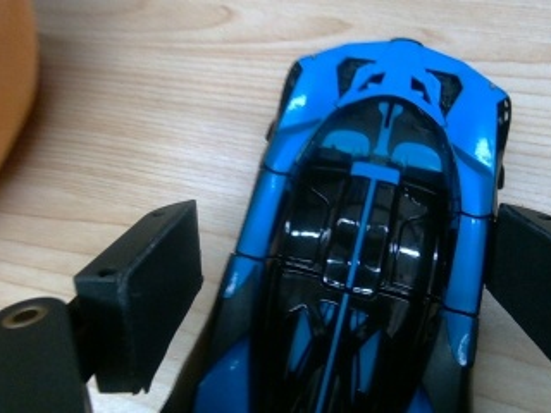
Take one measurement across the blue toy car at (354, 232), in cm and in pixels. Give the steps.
Physical size ~ 5.2 cm
Edge pixels: (247, 217), (484, 251)
Size in the image = sqrt((484 - 247)**2 + (251 - 217)**2) = 239 px
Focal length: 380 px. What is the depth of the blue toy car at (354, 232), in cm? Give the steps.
Depth = focal length * physical size / size in the image = 380 * 5.2 / 239 = 8.3 cm
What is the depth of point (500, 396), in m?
0.100
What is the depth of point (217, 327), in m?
0.077
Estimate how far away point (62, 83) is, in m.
0.154
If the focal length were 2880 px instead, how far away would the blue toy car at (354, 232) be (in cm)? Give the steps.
Depth = focal length * physical size / size in the image = 2880 * 5.2 / 239 = 62.7 cm
